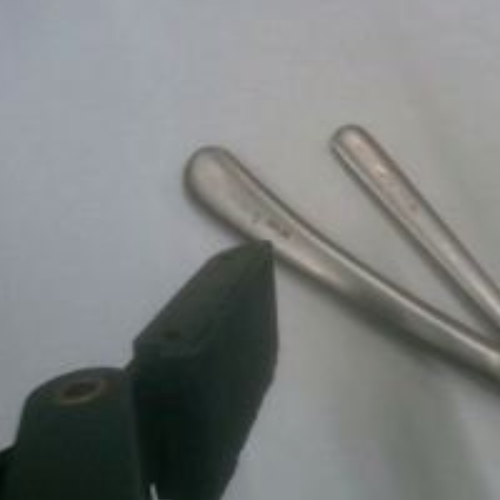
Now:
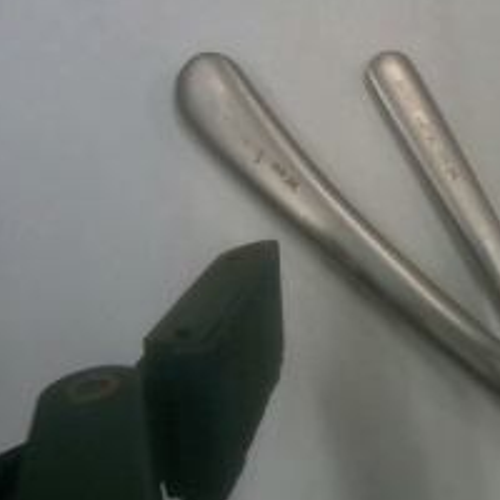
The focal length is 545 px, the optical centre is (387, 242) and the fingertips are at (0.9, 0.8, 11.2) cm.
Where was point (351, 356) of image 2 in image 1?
[350, 364]
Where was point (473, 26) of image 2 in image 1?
[411, 96]
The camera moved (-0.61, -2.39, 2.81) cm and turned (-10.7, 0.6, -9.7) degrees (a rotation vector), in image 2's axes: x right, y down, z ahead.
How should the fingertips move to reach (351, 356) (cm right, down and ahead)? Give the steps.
Same point in image 1: (350, 364)
Lens distortion: small
Corrected for the turn = (350, 364) rotated by (10.7, -0.6, 9.7) degrees = (334, 253)
Parallax in y = 253 - 356 = -103 px
Pixels from centre = 253 - 242 = 11 px
Depth = (focal length * move down - pixels from centre * move ahead) / parallax = (545 * (-2.39) - 11 * 2.81) / (-103) = (-1302.55 - 30.91) / (-103) = -1333.46 / (-103) = 12.9 cm
Right of the camera = (x - centre x) * depth / focal length = (351 - 387) * 12.9 / 545 = -0.9 cm
Down from the camera = (y - centre y) * depth / focal length = (356 - 242) * 12.9 / 545 = 2.7 cm
Offset = (right, down, depth) - fingertips = (-0.9, 2.7, 12.9) - (0.9, 0.8, 11.2) = (-1.8, 1.9, 1.7) cm
Would closing now pinch that exact spot? no
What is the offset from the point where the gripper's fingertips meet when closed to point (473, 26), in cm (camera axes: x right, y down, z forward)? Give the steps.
Same point in image 1: (411, 96)
Lens distortion: small
Corrected for the turn = (411, 96) rotated by (10.7, -0.6, 9.7) degrees = (442, -13)
Parallax in y = -13 - 26 = -39 px
Pixels from centre = -13 - 242 = -255 px
Depth = (focal length * move down - pixels from centre * move ahead) / parallax = (545 * (-2.39) - (-255) * 2.81) / (-39) = (-1302.55 - (-716.55)) / (-39) = -586 / (-39) = 15.0 cm
Right of the camera = (x - centre x) * depth / focal length = (473 - 387) * 15.0 / 545 = 2.4 cm
Down from the camera = (y - centre y) * depth / focal length = (26 - 242) * 15.0 / 545 = -5.9 cm
Offset = (right, down, depth) - fingertips = (2.4, -5.9, 15.0) - (0.9, 0.8, 11.2) = (1.5, -6.7, 3.8) cm
Would closing now pinch that exact spot? no
